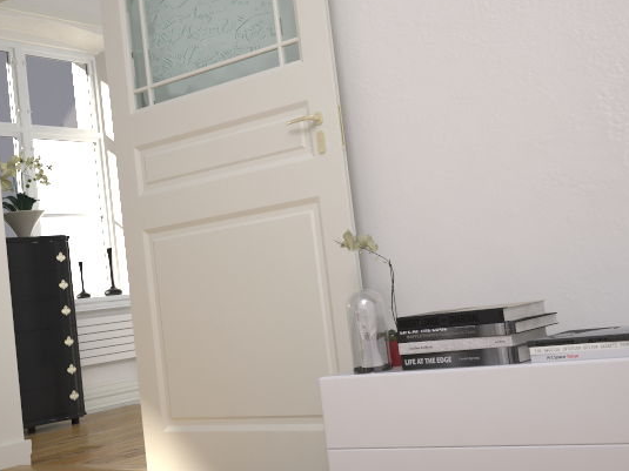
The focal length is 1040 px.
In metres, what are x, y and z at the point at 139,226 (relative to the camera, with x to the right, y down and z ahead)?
(-0.66, -0.04, 3.93)

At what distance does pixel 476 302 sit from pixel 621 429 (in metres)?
0.84

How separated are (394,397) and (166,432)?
134 centimetres

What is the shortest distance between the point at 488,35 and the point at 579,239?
686 millimetres

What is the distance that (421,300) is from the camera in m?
3.35

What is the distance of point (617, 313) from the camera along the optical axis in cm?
299

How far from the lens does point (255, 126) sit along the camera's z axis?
3.54 m

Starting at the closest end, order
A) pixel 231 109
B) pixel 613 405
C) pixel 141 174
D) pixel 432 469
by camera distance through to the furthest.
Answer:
pixel 613 405 → pixel 432 469 → pixel 231 109 → pixel 141 174

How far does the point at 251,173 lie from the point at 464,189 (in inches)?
29.6

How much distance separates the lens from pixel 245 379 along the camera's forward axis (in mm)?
3610

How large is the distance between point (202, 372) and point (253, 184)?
717 millimetres

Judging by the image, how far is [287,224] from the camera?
11.4 feet

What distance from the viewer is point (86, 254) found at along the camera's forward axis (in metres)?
8.30

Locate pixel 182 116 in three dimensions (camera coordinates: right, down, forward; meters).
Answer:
(-0.48, -0.43, 3.76)

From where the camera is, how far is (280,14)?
3.47 m

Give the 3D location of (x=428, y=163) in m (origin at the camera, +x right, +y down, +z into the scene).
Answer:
(0.36, -0.23, 3.32)

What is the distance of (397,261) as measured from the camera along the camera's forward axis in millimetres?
3394

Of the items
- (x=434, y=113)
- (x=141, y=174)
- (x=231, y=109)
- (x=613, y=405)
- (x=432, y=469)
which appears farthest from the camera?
(x=141, y=174)

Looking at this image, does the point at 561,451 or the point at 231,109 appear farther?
the point at 231,109

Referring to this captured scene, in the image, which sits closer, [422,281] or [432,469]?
[432,469]

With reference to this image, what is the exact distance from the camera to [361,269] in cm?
347

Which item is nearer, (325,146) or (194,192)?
(325,146)

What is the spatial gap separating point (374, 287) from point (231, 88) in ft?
2.79
